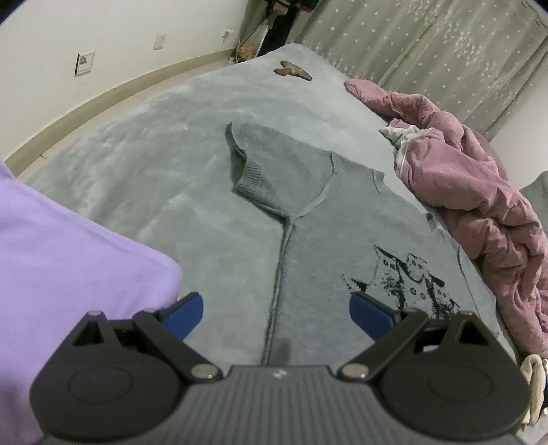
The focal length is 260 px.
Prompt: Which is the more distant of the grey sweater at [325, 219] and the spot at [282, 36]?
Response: the spot at [282, 36]

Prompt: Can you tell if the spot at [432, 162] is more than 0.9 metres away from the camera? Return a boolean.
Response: false

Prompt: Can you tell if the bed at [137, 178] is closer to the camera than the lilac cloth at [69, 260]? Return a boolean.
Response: false

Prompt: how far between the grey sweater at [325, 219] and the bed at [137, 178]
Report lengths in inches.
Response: 8.6 inches

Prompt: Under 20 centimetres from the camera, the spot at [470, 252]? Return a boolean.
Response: false

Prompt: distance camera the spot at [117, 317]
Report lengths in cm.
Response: 10.6 centimetres

